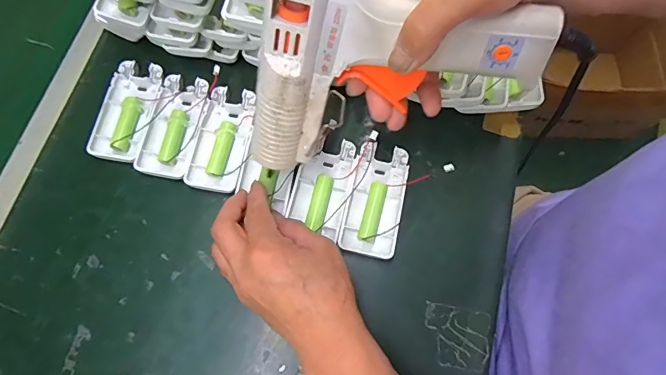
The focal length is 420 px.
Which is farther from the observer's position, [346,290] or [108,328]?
[108,328]

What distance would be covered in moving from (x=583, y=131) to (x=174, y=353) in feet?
3.788

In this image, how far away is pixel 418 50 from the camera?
0.729 feet

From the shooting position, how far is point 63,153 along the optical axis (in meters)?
0.373

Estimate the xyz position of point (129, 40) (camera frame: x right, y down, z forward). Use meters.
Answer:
(-0.195, -0.142, 0.402)

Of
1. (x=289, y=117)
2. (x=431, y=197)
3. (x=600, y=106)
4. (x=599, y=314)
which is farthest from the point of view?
(x=600, y=106)

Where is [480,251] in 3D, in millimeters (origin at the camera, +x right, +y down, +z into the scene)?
(120, 52, 350)

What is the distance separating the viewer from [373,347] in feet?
0.912

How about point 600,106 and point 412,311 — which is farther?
point 600,106

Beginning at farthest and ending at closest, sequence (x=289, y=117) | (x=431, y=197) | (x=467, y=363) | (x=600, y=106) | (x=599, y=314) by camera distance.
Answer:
(x=600, y=106), (x=431, y=197), (x=467, y=363), (x=289, y=117), (x=599, y=314)

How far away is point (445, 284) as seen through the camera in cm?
34.2

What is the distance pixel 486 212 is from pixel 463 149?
5.9cm

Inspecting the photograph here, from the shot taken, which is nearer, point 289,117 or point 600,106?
point 289,117

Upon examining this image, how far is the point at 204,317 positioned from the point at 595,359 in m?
0.262

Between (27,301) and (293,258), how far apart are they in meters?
0.234

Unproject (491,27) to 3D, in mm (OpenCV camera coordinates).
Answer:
(85, -85, 226)

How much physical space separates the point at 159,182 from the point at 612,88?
1003 mm

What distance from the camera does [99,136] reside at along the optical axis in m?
0.369

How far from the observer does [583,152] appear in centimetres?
121.8

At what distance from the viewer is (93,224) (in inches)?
14.02

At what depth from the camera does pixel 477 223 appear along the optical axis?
1.170ft

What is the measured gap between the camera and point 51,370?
0.324 m

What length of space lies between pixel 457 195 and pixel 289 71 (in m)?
0.187
